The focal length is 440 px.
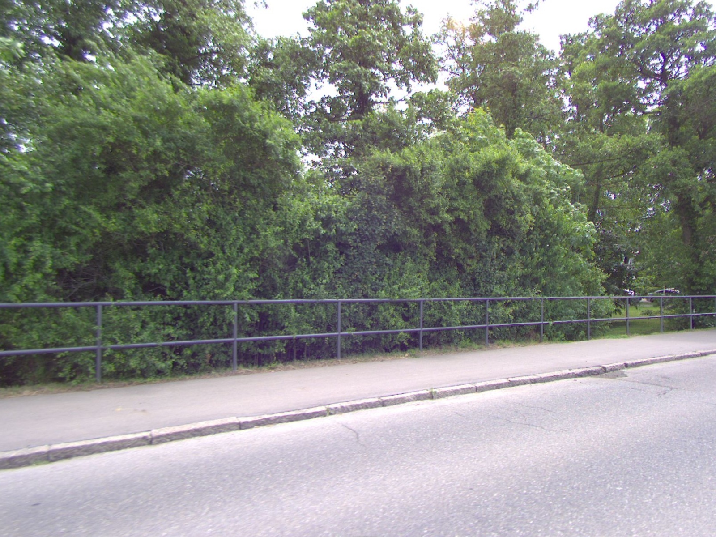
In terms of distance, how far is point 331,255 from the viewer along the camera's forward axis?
8.67 metres

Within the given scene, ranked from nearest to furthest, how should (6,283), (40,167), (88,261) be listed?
(6,283) < (40,167) < (88,261)

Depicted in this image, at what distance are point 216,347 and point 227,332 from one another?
34 cm

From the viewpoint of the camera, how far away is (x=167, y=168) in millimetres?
7204

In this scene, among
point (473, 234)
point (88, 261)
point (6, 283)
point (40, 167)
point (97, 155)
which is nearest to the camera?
point (6, 283)

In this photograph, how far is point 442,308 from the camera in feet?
31.8

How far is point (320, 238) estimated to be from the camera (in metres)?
8.63

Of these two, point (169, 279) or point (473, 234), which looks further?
point (473, 234)

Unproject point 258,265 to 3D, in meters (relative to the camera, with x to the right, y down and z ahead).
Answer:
(-1.82, -0.05, 8.14)

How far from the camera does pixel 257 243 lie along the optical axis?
768 centimetres

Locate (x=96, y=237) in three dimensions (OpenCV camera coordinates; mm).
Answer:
(-4016, -460, 6864)

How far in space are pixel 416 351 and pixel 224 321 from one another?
3759 millimetres

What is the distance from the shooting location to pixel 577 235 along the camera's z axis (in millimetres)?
11799

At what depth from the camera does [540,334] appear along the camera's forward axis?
36.0 ft

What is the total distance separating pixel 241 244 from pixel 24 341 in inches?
129

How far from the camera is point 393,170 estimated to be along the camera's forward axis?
9.27 m

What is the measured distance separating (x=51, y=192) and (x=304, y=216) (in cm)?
379

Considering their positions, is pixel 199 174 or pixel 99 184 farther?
pixel 199 174

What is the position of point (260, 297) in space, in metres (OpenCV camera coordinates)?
(-1.65, 0.48, 7.52)

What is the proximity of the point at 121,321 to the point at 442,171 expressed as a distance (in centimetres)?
755

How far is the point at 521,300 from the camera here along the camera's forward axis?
11055 millimetres

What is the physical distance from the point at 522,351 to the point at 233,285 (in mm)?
5939
